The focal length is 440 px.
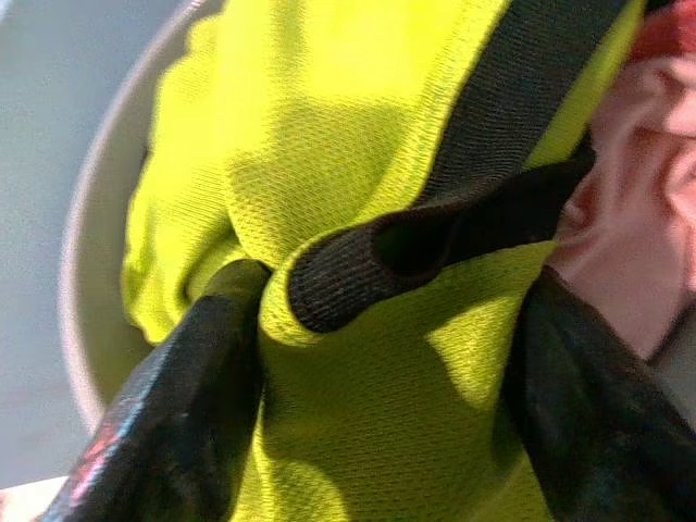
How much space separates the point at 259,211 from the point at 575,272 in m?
0.090

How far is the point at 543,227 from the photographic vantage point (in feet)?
0.271

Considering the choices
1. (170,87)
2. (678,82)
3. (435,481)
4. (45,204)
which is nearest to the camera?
(435,481)

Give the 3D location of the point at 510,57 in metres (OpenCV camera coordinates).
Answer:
(0.028, -0.036, 0.079)

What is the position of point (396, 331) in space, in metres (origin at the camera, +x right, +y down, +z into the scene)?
(0.008, 0.013, 0.078)

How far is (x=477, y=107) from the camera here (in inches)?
3.11

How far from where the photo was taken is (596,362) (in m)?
0.063

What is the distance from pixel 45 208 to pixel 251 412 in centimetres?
23.4

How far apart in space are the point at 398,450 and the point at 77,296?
0.627ft

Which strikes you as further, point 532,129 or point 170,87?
point 170,87

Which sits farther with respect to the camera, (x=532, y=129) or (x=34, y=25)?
(x=34, y=25)

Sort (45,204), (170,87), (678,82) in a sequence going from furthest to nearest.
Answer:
(45,204), (170,87), (678,82)

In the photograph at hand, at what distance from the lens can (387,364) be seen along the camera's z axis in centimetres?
7.9

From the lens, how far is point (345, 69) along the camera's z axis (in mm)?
100

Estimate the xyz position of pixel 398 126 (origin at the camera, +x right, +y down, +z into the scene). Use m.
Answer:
(0.009, -0.027, 0.090)

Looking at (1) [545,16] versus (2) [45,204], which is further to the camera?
(2) [45,204]

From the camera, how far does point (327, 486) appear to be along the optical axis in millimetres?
77

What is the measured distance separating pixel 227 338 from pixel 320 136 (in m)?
0.046

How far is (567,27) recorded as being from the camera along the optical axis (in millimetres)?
81

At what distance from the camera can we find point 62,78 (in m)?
0.255

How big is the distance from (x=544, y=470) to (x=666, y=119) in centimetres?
9.1

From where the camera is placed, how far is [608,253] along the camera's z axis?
0.403 ft

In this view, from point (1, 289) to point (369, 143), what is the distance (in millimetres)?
234
